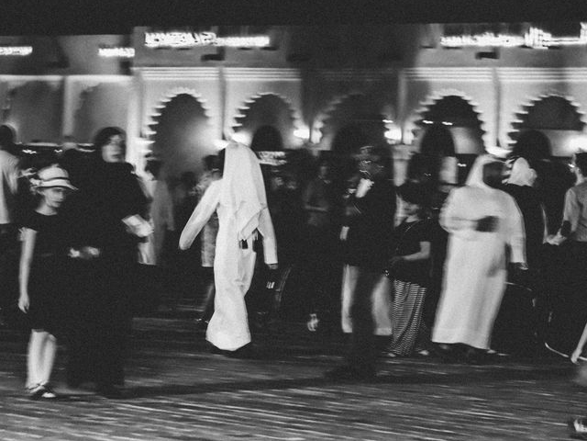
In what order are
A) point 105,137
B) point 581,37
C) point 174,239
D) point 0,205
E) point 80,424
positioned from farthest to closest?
point 581,37 > point 174,239 > point 0,205 > point 105,137 > point 80,424

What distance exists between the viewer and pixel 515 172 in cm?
3215

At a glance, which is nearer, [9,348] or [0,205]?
[9,348]

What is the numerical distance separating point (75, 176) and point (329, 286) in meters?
10.3

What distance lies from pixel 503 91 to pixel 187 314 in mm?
30072

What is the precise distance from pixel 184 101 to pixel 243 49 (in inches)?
111

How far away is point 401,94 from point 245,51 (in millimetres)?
6055

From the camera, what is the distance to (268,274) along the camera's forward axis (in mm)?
33597

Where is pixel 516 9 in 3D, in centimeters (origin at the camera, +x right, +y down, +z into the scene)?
(452, -426, 6649)

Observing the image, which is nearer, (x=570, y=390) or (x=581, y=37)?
(x=570, y=390)

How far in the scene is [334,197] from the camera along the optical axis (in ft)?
99.2

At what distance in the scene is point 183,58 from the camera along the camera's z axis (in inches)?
2916

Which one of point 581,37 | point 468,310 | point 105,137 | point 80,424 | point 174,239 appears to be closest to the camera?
point 80,424

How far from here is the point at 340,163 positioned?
3120 centimetres

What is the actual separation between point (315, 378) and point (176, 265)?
682 inches

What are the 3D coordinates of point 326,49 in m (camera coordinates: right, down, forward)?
(0.72, -3.68, 70.54)

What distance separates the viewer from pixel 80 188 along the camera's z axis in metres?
21.9

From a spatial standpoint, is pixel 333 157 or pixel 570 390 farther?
pixel 333 157

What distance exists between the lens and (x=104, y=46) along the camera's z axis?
79.9 metres

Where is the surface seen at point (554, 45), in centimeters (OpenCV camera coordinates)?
(501, -336, 6308)

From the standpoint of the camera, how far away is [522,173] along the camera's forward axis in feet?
105

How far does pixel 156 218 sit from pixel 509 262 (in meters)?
10.6

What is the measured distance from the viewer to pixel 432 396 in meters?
22.6
